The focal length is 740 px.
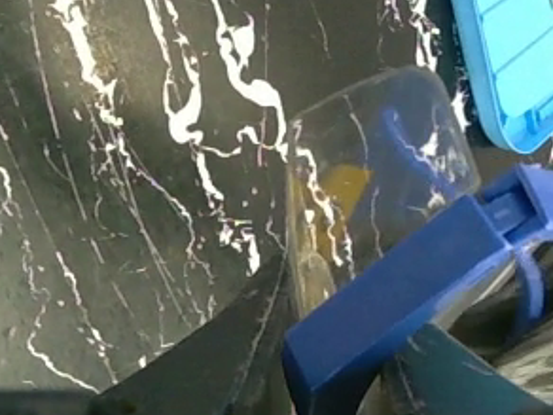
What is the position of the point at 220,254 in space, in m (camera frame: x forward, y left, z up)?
(0.355, 0.026, -0.022)

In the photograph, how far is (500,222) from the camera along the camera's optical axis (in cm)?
8.7

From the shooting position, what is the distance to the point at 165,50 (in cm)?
31.8

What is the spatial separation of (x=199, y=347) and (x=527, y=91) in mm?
468

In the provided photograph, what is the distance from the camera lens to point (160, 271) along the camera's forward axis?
33.2 cm

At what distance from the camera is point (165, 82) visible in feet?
1.05

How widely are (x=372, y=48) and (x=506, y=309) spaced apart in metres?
0.26

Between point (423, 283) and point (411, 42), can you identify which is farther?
point (411, 42)

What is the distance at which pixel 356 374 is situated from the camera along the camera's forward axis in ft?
0.31

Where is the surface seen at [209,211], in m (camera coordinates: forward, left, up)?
(0.346, 0.031, -0.002)

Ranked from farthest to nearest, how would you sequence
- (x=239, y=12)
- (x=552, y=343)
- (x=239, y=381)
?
(x=239, y=12), (x=552, y=343), (x=239, y=381)

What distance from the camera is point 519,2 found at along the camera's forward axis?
1.606ft

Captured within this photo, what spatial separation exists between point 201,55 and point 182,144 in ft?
0.13

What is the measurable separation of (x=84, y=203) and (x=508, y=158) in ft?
1.10

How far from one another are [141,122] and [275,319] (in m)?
0.22

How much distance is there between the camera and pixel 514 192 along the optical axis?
88 mm

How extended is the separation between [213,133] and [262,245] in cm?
6.5

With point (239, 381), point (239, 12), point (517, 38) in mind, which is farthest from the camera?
point (517, 38)

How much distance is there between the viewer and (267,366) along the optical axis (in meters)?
0.10

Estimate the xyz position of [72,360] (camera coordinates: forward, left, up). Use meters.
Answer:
(0.309, 0.082, -0.062)

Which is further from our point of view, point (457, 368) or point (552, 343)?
point (552, 343)

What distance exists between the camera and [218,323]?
106 millimetres

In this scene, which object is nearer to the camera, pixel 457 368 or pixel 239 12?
pixel 457 368
